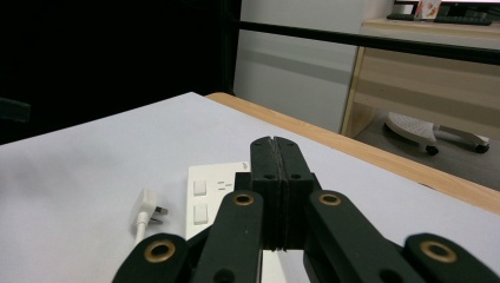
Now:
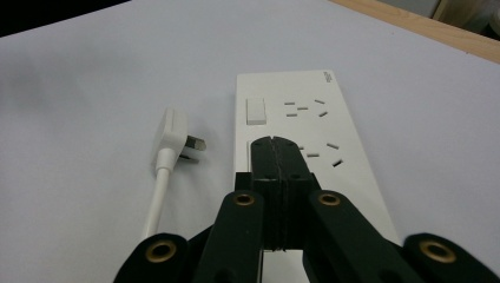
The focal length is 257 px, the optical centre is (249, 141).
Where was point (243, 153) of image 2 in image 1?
[191, 214]
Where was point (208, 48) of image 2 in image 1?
[169, 150]
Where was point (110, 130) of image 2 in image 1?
[98, 207]
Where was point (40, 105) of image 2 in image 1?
[41, 193]
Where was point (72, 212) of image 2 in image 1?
[72, 262]
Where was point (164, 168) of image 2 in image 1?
[142, 222]
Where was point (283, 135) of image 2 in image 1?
[216, 200]
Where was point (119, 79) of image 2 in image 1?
[103, 172]
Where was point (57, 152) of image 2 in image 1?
[57, 224]
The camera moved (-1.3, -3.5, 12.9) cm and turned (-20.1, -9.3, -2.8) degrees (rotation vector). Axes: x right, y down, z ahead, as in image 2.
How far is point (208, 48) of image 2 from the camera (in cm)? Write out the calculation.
Same point in image 1: (169, 150)
Lens distortion: small
Without the rotation = (169, 150) rotated by (20.1, 9.3, 2.8) degrees = (212, 55)
Shift in y = 55 − 48 = 7 px, too small to triangulate
Depth by eye ≈ 30.1 cm
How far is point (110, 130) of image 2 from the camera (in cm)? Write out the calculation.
Same point in image 1: (98, 207)
Lens distortion: small
Without the rotation = (98, 207) rotated by (20.1, 9.3, 2.8) degrees = (152, 108)
Shift in x = 152 − 110 = 42 px
Pixels from centre = 152 − 249 = -97 px
Depth = (focal length × move right − pixels from centre × move ahead) / shift = (257 × (-1.3) − (-97) × 12.9) / 42 = (-334.1 − (-1251.3)) / 42 = 917.2 / 42 = 21.8 cm
